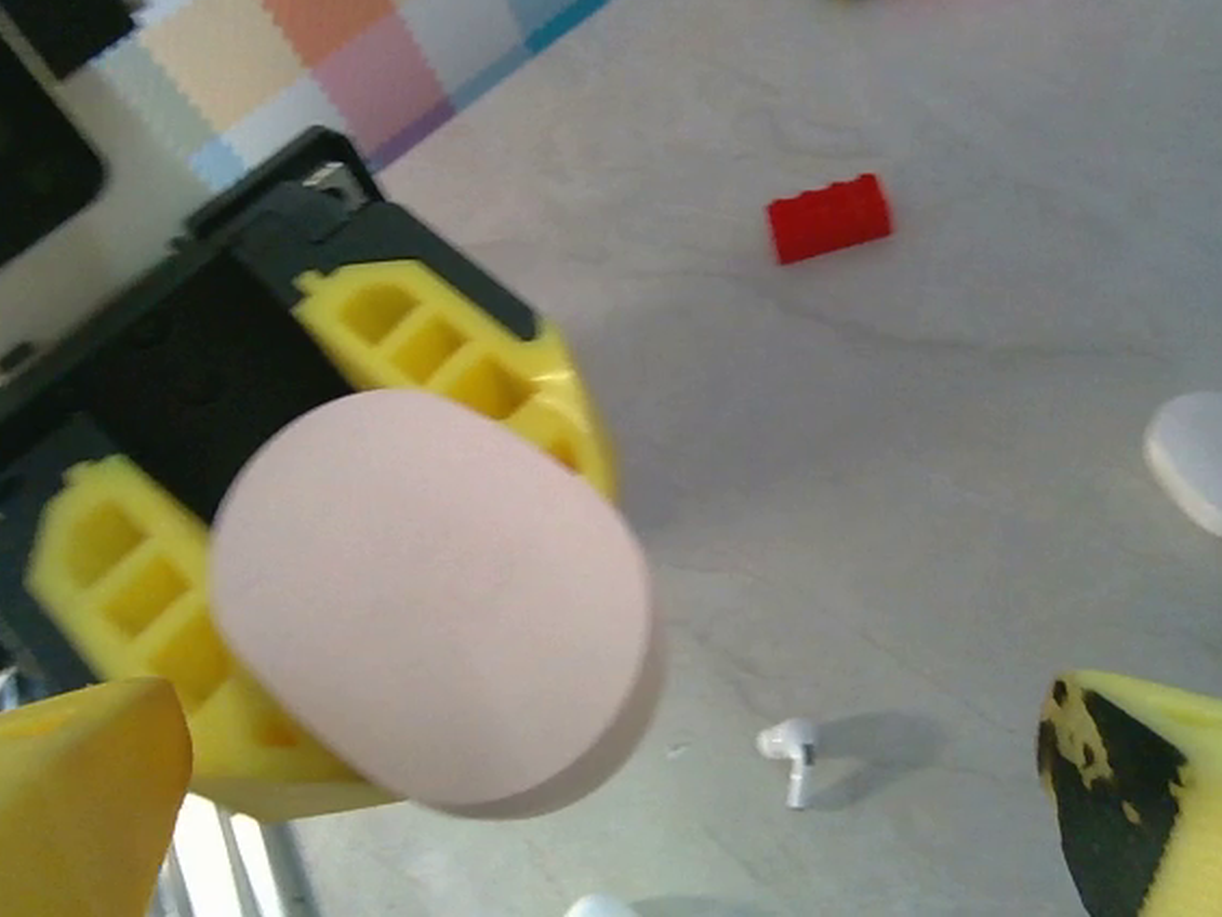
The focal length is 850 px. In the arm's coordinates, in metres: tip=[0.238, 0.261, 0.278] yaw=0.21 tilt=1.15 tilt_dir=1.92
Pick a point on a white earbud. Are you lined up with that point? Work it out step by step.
White earbud: pixel (792, 742)
Spot straight below the gripper: (611, 721)
Offset right in the picture ≈ -0.007 m (measured parallel to the ground, though from here the point appears right of the landing spot)
Offset up in the picture ≈ 0.067 m (measured parallel to the ground, though from here the point appears below the landing spot)
Picture right, in the arm's axes = (cos(yaw), sin(yaw)) = (cos(0.21), sin(0.21)) = (0.978, 0.208)
Picture up, in the arm's axes = (-sin(yaw), cos(yaw)) = (-0.208, 0.978)
Move = offset right · picture right + offset up · picture up = -0.007 · (0.978, 0.208) + 0.067 · (-0.208, 0.978) = (-0.021, 0.064) m
Target = tip + move = (0.238, 0.261) + (-0.021, 0.064) = (0.217, 0.325) m
Length of the move = √((-0.021)² + 0.064²) = 0.067 m
Lined up (within 0.02 m)? 0.067 ≥ 0.02, so no
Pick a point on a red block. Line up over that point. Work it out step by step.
Red block: pixel (816, 223)
Spot straight below the gripper: (611, 721)
Offset right in the picture ≈ 0.046 m
Offset up in the picture ≈ 0.333 m
Picture right, in the arm's axes = (cos(yaw), sin(yaw)) = (cos(0.21), sin(0.21)) = (0.978, 0.208)
Picture up, in the arm's axes = (-sin(yaw), cos(yaw)) = (-0.208, 0.978)
Move = offset right · picture right + offset up · picture up = 0.046 · (0.978, 0.208) + 0.333 · (-0.208, 0.978) = (-0.024, 0.335) m
Target = tip + move = (0.238, 0.261) + (-0.024, 0.335) = (0.214, 0.596) m
Length of the move = √((-0.024)² + 0.335²) = 0.336 m
Lined up before the move (within 0.02 m)? 0.336 ≥ 0.02, so no
